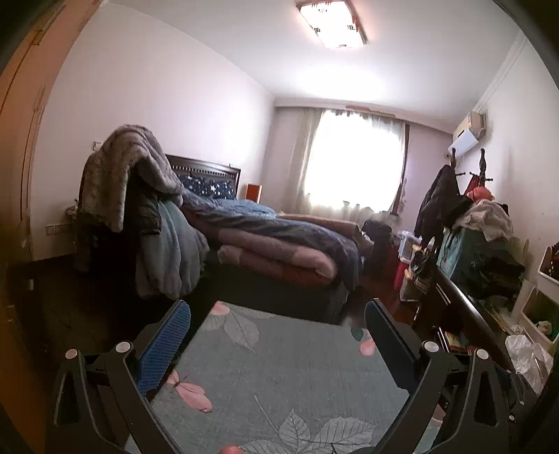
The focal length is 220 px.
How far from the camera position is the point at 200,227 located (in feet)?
3.642

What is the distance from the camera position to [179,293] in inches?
28.13

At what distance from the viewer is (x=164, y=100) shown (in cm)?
171.3

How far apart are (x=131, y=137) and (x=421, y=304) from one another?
2.435 m

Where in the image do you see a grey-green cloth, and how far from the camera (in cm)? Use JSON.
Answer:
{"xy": [280, 367], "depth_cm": 42.8}

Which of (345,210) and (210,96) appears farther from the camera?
(345,210)

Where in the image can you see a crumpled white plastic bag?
(528,356)

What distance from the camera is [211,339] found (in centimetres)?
47.2

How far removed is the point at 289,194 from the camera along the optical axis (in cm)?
360.0

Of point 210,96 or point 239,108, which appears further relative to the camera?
point 239,108

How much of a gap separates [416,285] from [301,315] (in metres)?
1.644

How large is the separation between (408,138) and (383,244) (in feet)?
5.762

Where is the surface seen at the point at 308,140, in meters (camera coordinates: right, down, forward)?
(0.550, -1.678, 3.324)

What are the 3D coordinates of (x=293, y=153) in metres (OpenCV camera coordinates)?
(0.308, -1.493, 3.476)

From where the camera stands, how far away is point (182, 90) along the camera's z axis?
1851 mm

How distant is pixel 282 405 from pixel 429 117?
12.488ft

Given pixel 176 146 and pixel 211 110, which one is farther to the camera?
pixel 211 110

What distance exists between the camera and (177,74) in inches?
66.16

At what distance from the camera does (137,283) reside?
0.647 m
